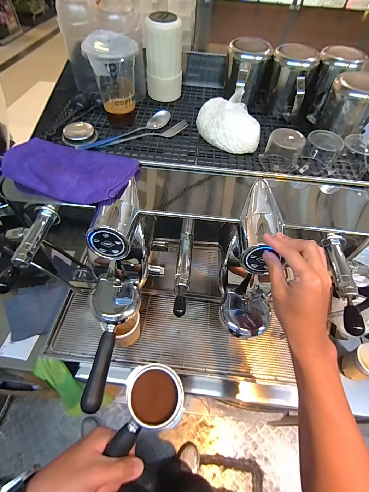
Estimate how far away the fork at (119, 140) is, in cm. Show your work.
Edges: (79, 150), (188, 123)
Actual size ≈ 22.0 cm
Size in the image = √((188 − 79)² + (150 − 123)²) = 112 px
Focal length ≈ 250 px
Distance from the camera = focal length × actual size ÷ size in the image = 250 × 22.0 ÷ 112 = 49.1 cm
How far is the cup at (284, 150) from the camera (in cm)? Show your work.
Edges: (290, 128), (273, 172)
Actual size ≈ 8.6 cm
Size in the image = √((290 − 273)² + (172 − 128)²) = 47 px
Distance from the camera = focal length × actual size ÷ size in the image = 250 × 8.6 ÷ 47 = 45.7 cm
